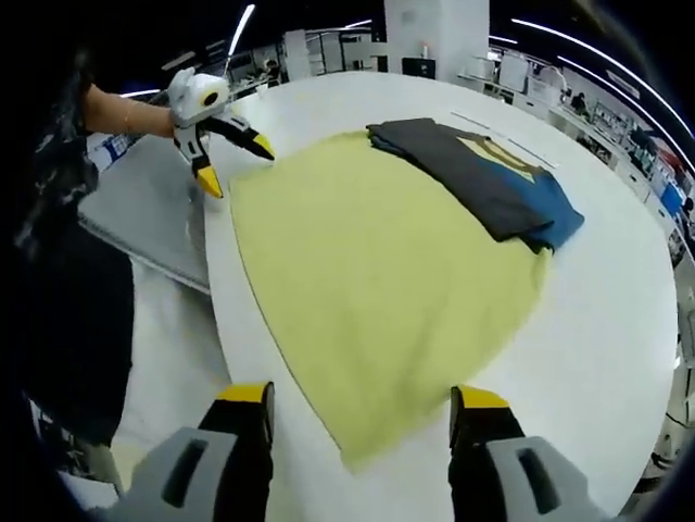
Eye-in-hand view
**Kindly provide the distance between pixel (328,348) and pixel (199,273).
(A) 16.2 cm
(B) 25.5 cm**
A

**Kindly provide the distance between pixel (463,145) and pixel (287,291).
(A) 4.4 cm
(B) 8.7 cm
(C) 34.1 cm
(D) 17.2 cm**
C

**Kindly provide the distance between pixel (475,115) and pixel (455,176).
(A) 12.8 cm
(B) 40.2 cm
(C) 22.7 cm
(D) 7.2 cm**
B

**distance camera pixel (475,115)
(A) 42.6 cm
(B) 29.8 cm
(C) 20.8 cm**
A

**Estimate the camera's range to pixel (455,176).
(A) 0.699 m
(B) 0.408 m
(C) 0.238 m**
C

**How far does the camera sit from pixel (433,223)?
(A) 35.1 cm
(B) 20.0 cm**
B

